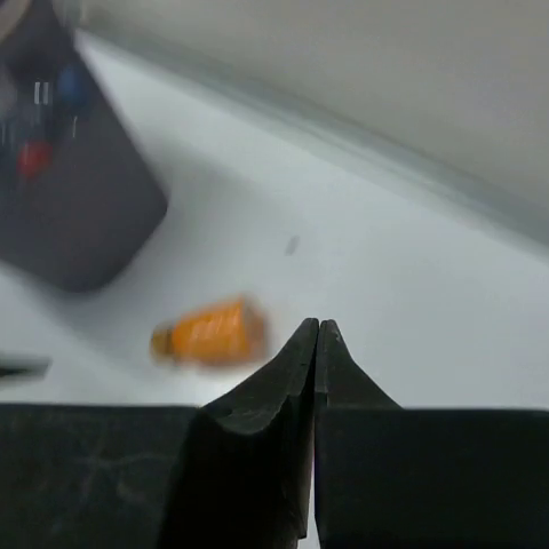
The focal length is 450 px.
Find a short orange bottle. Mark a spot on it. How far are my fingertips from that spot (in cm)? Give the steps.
Where the fingertips would meet: at (319, 329), depth: about 14.9 cm
Short orange bottle: at (224, 332), depth: about 47.3 cm
Ahead = object depth - fingertip depth = 47.3 - 14.9 = 32.4 cm
Right of the fingertips: about -11.3 cm
Down from the fingertips: about 4.5 cm
Distance = sqrt(ahead^2 + right^2 + down^2) = sqrt(32.4^2 + (-11.3)^2 + 4.5^2) = 34.6 cm
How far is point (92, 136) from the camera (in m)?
0.445
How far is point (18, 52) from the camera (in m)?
0.348
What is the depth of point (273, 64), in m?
0.608
